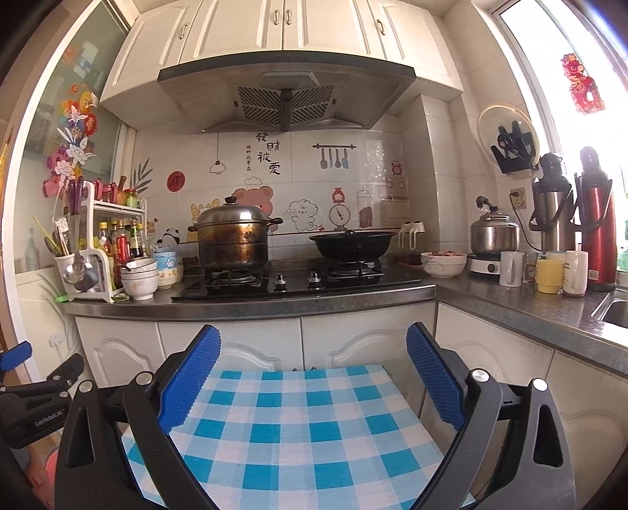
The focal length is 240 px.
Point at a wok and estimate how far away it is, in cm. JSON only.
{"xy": [349, 245], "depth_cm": 78.1}
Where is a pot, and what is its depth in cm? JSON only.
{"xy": [232, 231], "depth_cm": 72.9}
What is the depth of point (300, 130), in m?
1.09
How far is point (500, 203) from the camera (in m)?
0.85
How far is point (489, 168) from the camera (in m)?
0.84
